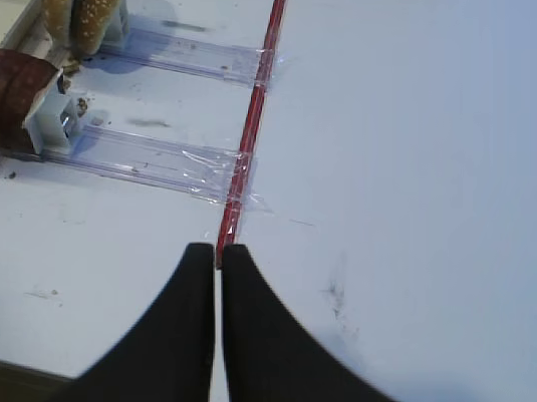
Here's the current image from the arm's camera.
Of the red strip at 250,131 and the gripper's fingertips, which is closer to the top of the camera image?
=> The red strip at 250,131
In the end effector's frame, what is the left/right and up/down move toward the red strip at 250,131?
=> Right by 1.0 inches, down by 1.9 inches
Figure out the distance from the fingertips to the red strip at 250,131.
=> Approximately 9.7 inches
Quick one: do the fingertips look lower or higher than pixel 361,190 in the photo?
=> Lower
